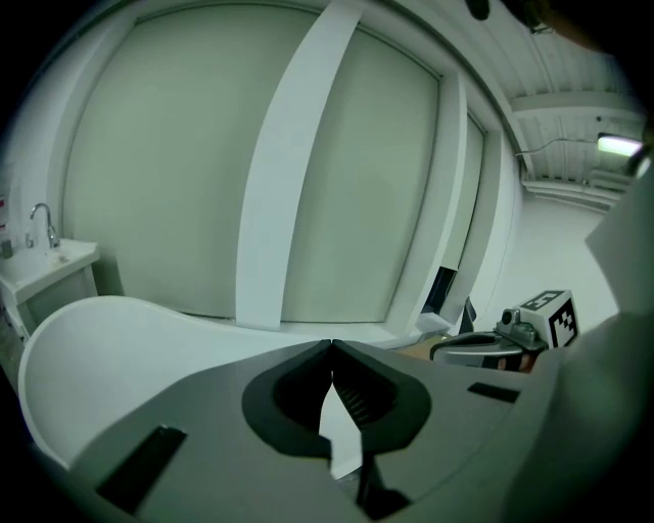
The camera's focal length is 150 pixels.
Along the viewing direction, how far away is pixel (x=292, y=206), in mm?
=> about 571 mm
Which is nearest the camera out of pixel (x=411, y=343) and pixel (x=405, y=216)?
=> pixel (x=405, y=216)
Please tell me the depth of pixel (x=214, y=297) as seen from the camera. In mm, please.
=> about 730 mm
